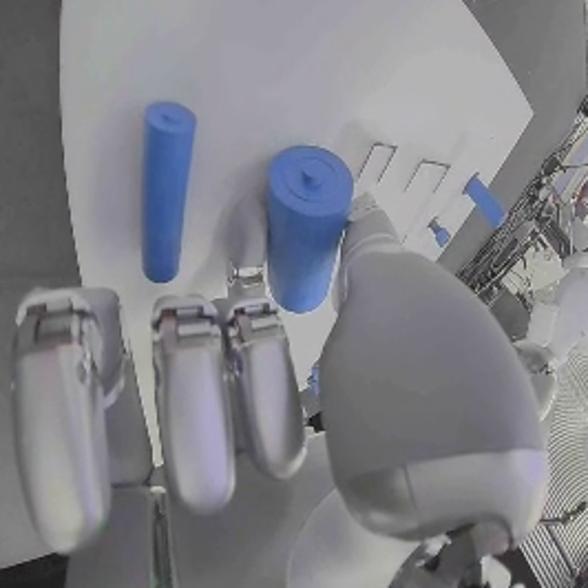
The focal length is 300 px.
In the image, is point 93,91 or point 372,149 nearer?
point 93,91

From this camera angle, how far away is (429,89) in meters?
0.133

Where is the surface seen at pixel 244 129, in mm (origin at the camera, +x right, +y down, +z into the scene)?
(-18, -47, 100)

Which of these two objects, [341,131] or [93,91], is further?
[341,131]

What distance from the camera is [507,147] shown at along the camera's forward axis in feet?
0.825

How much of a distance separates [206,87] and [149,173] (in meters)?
0.028

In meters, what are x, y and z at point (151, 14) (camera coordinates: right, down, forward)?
(-0.039, -0.057, 0.059)

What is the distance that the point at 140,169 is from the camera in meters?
0.089

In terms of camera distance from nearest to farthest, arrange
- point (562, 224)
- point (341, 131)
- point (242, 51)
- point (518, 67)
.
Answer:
point (242, 51)
point (341, 131)
point (518, 67)
point (562, 224)

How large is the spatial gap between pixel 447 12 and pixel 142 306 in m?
0.182

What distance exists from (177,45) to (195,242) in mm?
66

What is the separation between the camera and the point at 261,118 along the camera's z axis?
3.93 inches

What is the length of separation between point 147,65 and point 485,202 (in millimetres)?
263

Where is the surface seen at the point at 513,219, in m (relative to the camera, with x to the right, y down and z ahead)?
(0.505, -0.129, 0.560)

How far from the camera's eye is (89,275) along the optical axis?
103 mm

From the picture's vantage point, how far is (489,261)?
2.120ft

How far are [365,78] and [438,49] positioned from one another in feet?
0.157

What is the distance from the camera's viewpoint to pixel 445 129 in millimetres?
164

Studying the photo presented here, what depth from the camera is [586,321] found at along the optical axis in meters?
0.260

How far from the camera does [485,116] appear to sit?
0.182 meters

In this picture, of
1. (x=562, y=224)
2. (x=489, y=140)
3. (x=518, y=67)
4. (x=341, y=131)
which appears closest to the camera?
(x=341, y=131)

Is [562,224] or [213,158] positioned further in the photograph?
[562,224]

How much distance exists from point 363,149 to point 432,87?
0.049 metres
